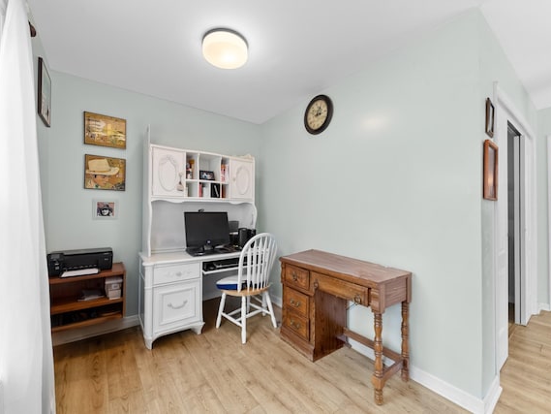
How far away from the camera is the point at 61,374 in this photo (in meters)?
1.76

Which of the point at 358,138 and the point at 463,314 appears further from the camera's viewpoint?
the point at 358,138

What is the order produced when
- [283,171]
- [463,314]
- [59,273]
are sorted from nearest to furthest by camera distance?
[463,314] < [59,273] < [283,171]

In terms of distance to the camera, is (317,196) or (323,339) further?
(317,196)

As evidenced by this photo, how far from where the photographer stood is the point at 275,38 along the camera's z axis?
71.0 inches

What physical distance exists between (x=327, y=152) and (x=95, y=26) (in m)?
2.16

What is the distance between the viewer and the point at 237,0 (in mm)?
1469

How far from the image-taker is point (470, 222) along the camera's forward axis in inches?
62.5

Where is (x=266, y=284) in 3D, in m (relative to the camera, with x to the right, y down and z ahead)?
(-0.10, 0.83, 2.56)

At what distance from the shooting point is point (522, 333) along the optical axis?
8.27ft

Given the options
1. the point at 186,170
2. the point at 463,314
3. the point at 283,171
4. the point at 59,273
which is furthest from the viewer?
the point at 283,171

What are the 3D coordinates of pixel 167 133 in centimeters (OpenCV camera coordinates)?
(-130, -88, 281)

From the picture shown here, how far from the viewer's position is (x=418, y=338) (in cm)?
182

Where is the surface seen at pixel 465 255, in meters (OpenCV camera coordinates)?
(1.24, 0.32, 1.61)

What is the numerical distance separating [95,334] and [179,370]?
111 cm

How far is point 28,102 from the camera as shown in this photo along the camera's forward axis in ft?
3.52

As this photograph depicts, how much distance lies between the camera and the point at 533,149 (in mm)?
2834

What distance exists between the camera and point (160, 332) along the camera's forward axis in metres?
2.16

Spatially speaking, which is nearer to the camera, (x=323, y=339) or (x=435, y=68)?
(x=435, y=68)

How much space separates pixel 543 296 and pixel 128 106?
5372 millimetres

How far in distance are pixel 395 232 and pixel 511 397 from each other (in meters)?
1.29

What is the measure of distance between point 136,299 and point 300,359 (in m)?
1.86

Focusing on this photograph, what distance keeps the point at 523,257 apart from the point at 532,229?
39cm
